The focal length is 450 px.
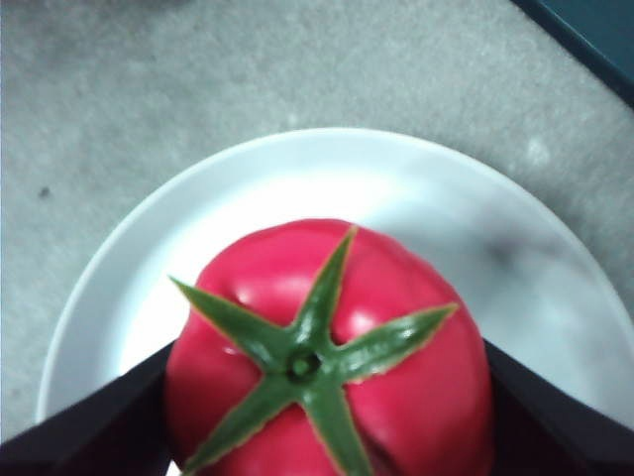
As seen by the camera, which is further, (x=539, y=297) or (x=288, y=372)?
(x=539, y=297)

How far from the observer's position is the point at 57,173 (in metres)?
0.18

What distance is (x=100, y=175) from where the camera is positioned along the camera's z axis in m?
0.18

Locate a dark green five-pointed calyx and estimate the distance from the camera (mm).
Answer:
(302,362), 86 mm

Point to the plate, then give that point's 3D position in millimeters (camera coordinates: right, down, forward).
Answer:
(100, 288), at (-77, 18, 155)

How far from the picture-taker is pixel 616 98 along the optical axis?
0.513 ft

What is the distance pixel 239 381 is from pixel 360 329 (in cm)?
2.6

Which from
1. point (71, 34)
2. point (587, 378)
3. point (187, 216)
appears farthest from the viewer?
point (71, 34)

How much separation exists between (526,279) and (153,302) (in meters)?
0.13

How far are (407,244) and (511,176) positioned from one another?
44 millimetres

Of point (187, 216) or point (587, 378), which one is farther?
point (187, 216)

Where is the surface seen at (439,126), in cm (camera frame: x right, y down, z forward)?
(4.2, -4.0, 16.3)

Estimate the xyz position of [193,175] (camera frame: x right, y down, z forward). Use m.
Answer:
(-0.045, -0.021, 0.153)

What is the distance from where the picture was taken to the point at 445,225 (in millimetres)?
152

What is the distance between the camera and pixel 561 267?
13.8cm

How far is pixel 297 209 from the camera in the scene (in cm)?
16.1

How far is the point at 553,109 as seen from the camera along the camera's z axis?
0.16 meters

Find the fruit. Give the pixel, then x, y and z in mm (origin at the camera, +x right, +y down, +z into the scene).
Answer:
(327, 358), at (0, 24, 86)

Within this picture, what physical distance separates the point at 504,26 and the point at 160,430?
0.563ft

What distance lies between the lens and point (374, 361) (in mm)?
84
